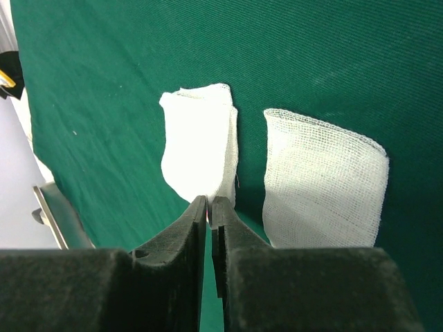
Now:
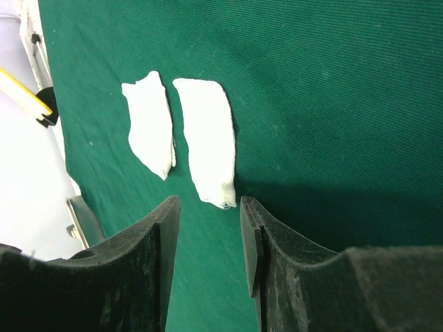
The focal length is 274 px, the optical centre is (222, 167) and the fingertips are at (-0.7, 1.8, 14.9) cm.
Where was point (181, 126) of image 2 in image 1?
[259, 169]
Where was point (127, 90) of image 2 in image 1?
[167, 101]
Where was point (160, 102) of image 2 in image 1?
[223, 125]
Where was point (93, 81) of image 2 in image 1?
[89, 62]
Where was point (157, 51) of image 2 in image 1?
[234, 56]
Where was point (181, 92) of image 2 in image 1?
[275, 128]
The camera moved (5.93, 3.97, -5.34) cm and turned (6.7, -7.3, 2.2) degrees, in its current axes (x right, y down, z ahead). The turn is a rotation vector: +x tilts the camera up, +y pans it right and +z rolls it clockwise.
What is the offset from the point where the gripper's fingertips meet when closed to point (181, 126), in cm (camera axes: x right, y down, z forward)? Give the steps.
Same point in image 1: (259, 169)
Lens distortion: small
Without the rotation = (259, 169) rotated by (-6.7, 7.3, -2.2) degrees = (297, 200)
Parallax in x = 297 - 181 = 116 px
Pixels from centre = 297 - 222 = 75 px
Depth = (focal length * move right - pixels from centre * move ahead) / parallax = (274 * 5.93 - 75 * (-5.34)) / 116 = (1624.82 - (-400.5)) / 116 = 2025.32 / 116 = 17.5 cm
Right of the camera = (x - centre x) * depth / focal length = (181 - 222) * 17.5 / 274 = -2.6 cm
Down from the camera = (y - centre y) * depth / focal length = (126 - 167) * 17.5 / 274 = -2.6 cm
Offset = (right, down, depth) - fingertips = (-2.6, -2.6, 17.5) - (-0.7, 1.8, 14.9) = (-1.9, -4.4, 2.6) cm
Between the fingers? no
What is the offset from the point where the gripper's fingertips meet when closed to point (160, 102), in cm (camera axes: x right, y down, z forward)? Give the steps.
Same point in image 1: (223, 125)
Lens distortion: small
Without the rotation = (223, 125) rotated by (-6.7, 7.3, -2.2) degrees = (257, 157)
Parallax in x = 257 - 160 = 97 px
Pixels from centre = 257 - 222 = 35 px
Depth = (focal length * move right - pixels from centre * move ahead) / parallax = (274 * 5.93 - 35 * (-5.34)) / 97 = (1624.82 - (-186.9)) / 97 = 1811.72 / 97 = 18.7 cm
Right of the camera = (x - centre x) * depth / focal length = (160 - 222) * 18.7 / 274 = -4.2 cm
Down from the camera = (y - centre y) * depth / focal length = (102 - 167) * 18.7 / 274 = -4.4 cm
Offset = (right, down, depth) - fingertips = (-4.2, -4.4, 18.7) - (-0.7, 1.8, 14.9) = (-3.5, -6.2, 3.8) cm
Between the fingers? no
